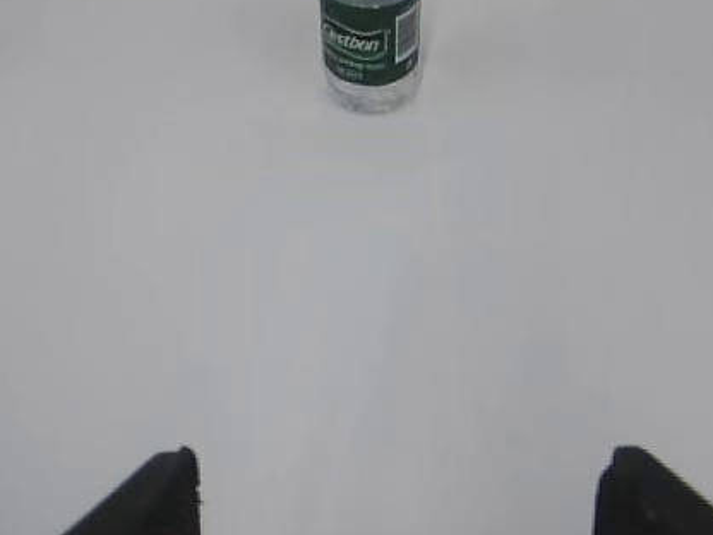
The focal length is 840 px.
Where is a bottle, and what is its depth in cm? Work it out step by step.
Position in the image: (365, 21)
Endpoints: (319, 17), (422, 17)
Size in pixels = 422 - 319 = 103 px
Physical size ≈ 5.7 cm
Depth = focal length * physical size / size in pixels = 840 * 5.7 / 103 = 46.5 cm
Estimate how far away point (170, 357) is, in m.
0.408
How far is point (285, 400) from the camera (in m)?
0.395
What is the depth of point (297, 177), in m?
0.479
